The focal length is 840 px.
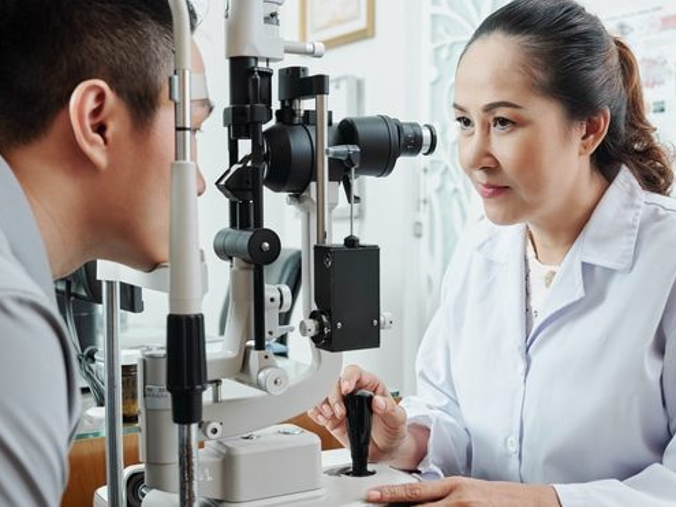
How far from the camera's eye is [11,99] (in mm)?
734

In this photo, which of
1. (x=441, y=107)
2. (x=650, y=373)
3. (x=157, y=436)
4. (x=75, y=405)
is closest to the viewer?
(x=75, y=405)

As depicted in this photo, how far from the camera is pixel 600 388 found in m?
1.15

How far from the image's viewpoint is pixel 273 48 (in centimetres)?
85

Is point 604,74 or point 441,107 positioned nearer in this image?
point 604,74

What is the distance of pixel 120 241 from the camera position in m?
0.82

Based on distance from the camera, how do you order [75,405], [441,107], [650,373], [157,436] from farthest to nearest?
[441,107], [650,373], [157,436], [75,405]

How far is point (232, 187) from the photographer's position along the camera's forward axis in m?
0.83

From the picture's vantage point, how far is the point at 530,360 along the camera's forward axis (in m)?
1.25

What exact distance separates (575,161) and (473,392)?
39 cm

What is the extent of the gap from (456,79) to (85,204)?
691 mm

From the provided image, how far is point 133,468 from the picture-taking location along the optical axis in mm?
1034

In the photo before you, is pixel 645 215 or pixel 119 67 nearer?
pixel 119 67

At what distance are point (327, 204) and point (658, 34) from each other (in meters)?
1.82

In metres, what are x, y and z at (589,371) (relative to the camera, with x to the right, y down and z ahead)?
(0.35, 0.16, 1.17)

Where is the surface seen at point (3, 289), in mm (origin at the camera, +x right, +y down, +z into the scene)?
(-220, 23, 563)

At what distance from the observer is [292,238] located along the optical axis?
4001 mm

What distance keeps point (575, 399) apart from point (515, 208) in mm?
290

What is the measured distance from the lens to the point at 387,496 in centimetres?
92

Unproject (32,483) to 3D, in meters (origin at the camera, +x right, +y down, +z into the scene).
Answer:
(-0.20, 0.15, 0.57)

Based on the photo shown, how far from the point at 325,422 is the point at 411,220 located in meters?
2.32

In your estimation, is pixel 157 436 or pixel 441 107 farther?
pixel 441 107

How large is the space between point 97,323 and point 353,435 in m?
0.66
